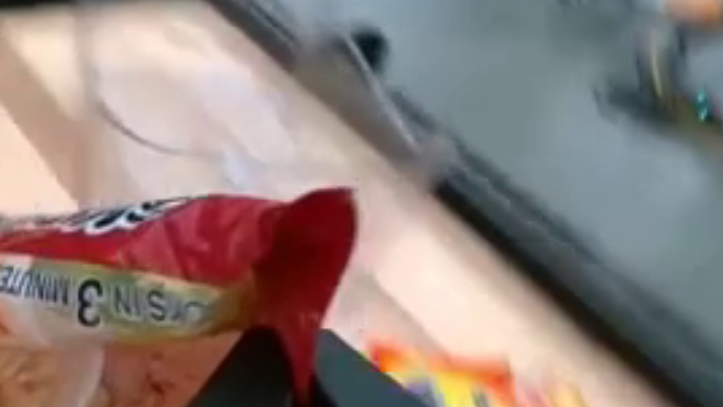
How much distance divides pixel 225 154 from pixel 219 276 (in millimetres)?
465

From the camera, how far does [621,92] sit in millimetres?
3221

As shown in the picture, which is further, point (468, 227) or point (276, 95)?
point (276, 95)

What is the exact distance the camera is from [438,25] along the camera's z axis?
3.236 metres

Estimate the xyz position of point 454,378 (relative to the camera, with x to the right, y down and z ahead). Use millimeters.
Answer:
(41, 81, 415)

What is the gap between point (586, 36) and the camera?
3558 mm

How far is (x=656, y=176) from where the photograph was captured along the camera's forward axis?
2.820 metres

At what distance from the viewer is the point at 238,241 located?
103 millimetres

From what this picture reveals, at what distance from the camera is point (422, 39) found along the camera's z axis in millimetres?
3114

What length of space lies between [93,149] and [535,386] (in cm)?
28.6

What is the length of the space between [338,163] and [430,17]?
2.770 metres

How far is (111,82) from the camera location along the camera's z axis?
58.7 centimetres

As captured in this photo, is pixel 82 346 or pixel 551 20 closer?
pixel 82 346

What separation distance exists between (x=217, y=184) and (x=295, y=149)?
77 millimetres

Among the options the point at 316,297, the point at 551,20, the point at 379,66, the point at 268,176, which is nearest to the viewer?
the point at 316,297

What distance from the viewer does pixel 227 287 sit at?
0.339 feet

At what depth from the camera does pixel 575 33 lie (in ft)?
11.650

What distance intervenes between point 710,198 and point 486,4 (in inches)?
46.03

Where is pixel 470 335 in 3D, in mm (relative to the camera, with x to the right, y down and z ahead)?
(58, 74, 505)

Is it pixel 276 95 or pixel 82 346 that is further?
pixel 276 95

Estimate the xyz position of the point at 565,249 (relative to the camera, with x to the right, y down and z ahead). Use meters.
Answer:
(0.121, 0.028, 0.569)

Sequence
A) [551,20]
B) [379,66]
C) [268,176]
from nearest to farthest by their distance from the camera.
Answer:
[268,176] → [379,66] → [551,20]

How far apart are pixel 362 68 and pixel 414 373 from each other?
282 millimetres
